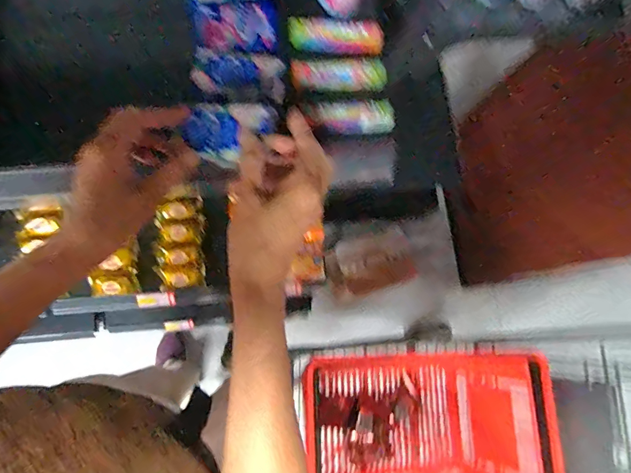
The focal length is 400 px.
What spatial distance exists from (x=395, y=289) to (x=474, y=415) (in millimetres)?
465

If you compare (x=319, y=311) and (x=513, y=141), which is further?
(x=319, y=311)

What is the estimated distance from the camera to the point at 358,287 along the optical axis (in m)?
1.375

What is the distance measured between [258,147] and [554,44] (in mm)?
1049

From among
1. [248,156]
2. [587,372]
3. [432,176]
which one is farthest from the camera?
[432,176]

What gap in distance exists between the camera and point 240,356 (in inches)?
12.74

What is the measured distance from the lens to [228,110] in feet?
1.187

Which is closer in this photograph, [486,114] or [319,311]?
[486,114]

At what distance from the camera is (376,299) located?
1.379 m

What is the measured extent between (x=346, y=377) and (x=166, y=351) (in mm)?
654

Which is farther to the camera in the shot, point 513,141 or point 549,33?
point 513,141

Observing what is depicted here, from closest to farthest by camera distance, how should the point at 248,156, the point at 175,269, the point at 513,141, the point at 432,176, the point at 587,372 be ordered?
1. the point at 248,156
2. the point at 587,372
3. the point at 175,269
4. the point at 513,141
5. the point at 432,176

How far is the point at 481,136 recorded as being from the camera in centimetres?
127.3

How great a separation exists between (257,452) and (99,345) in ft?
3.943

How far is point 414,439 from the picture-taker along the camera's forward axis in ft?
3.226

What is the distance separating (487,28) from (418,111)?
77.8 centimetres

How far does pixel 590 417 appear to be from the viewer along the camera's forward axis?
96.0 cm

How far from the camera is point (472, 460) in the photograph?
3.149 ft

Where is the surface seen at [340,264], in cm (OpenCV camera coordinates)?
(8.0, 9.3, 136.3)

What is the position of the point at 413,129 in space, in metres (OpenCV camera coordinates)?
(0.318, -0.351, 1.336)

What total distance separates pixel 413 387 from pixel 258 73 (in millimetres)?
837

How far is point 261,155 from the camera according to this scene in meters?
0.365

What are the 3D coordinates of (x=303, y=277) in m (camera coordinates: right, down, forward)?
(-0.033, 0.106, 1.026)
